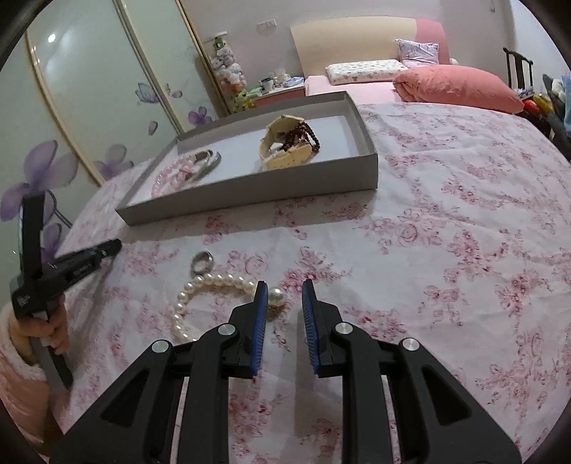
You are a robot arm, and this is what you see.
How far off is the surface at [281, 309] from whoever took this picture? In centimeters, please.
13.1 cm

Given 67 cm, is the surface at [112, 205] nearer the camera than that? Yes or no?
yes

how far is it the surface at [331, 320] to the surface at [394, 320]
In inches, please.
1.9 in

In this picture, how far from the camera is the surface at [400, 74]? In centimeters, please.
90.2 cm

